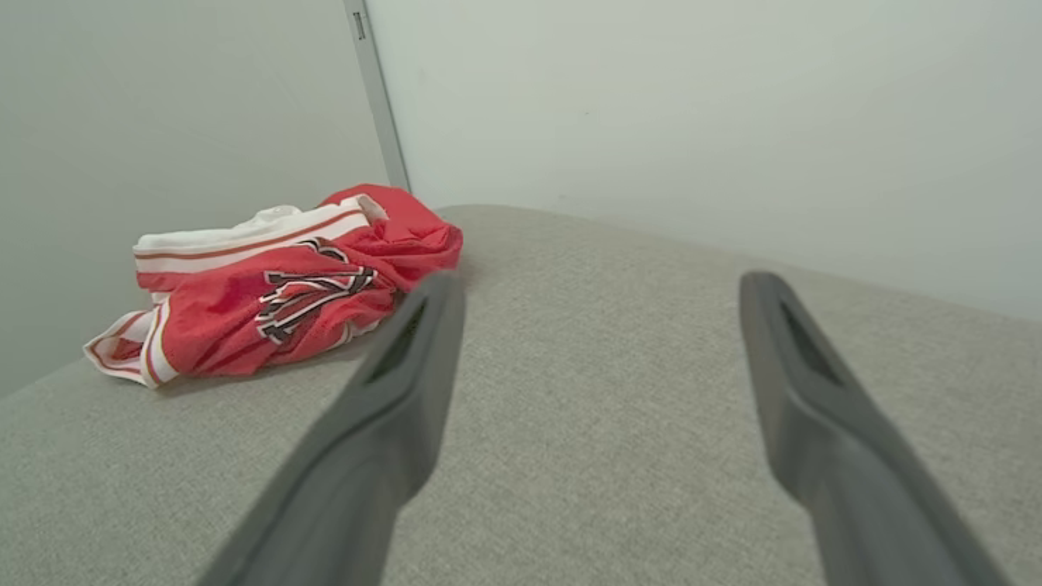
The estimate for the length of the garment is 22.5 centimeters.
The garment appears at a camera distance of 40.3 centimeters.
